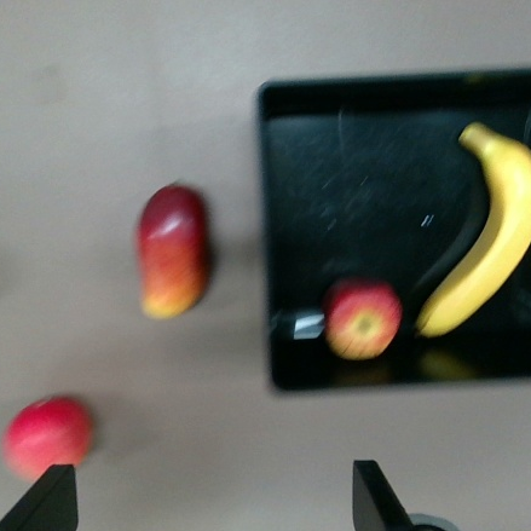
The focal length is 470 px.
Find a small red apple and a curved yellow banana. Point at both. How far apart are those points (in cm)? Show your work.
Small red apple: pixel (362, 309), depth ≈ 40.4 cm
Curved yellow banana: pixel (511, 166), depth ≈ 39.5 cm
Difference across the image ≈ 17.4 cm
Depth difference = 40.4 - 39.5 = 0.9 cm
Straight-line distance = √(difference across the image² + depth difference²) = √(17.4² + 0.9²) = 17.4 cm
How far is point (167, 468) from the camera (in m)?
0.523
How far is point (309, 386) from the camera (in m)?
0.386
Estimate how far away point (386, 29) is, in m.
0.397
